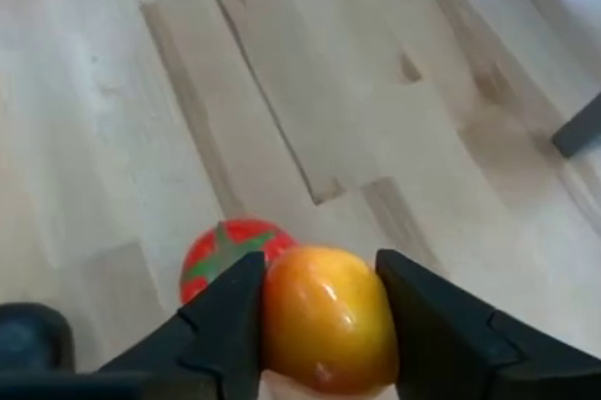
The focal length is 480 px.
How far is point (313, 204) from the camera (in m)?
0.243
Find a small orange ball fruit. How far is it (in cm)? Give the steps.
Position in the image: (328, 332)
Edges: (330, 248), (330, 394)
Size in pixels = 394 - 248 = 146 px
Real size: about 2.7 cm
Distance from the camera = focal length * real size / size in pixels = 480 * 2.7 / 146 = 8.9 cm
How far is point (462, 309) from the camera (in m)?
0.075
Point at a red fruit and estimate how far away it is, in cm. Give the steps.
Position in the image: (244, 235)
Edges: (182, 273), (277, 226)
Size in pixels = sqrt((277 - 182)^2 + (273 - 226)^2) = 106 px
Real size: about 4.2 cm
Distance from the camera = focal length * real size / size in pixels = 480 * 4.2 / 106 = 19.0 cm
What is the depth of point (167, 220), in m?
0.239
